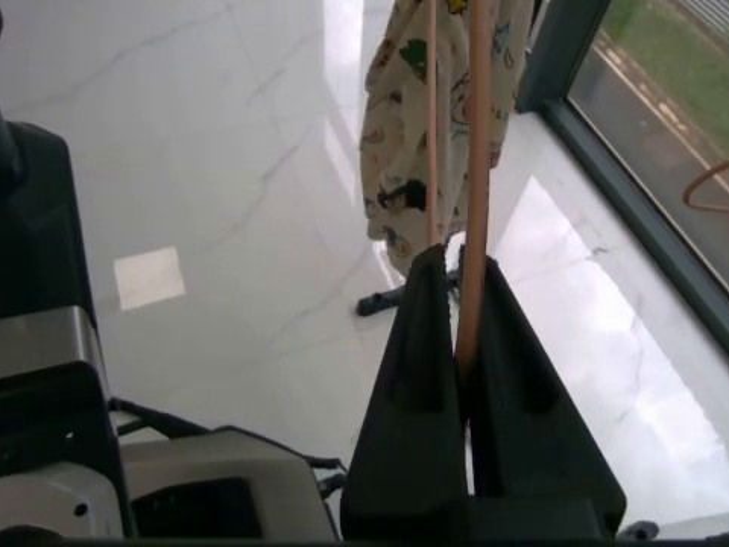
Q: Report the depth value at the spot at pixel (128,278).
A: 51.2 inches
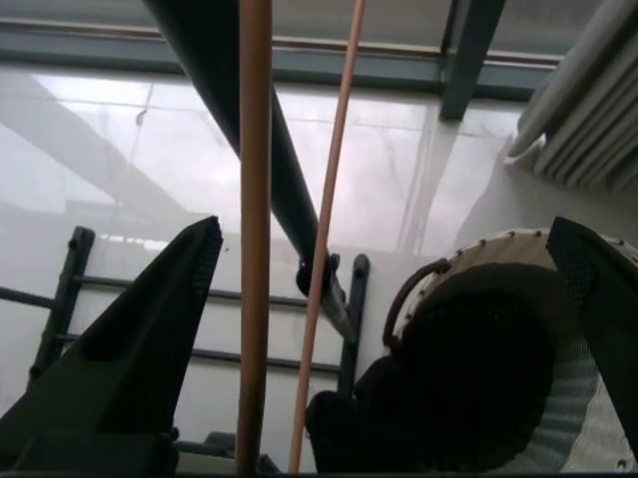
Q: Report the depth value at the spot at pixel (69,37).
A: 50.9 inches
